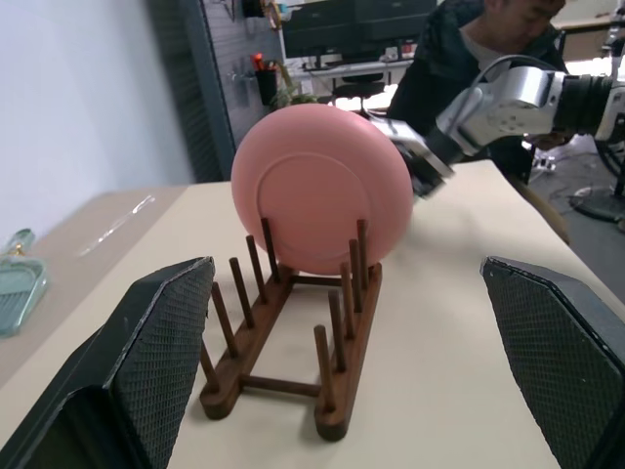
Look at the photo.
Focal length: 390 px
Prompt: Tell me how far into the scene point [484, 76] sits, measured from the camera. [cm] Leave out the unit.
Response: 46.5

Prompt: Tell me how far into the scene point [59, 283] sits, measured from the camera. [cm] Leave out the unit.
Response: 50.9

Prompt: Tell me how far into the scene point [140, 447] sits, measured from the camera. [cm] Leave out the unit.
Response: 6.4

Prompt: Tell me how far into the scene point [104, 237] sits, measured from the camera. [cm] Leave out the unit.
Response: 61.4

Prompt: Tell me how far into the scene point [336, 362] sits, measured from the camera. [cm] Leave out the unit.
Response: 29.9

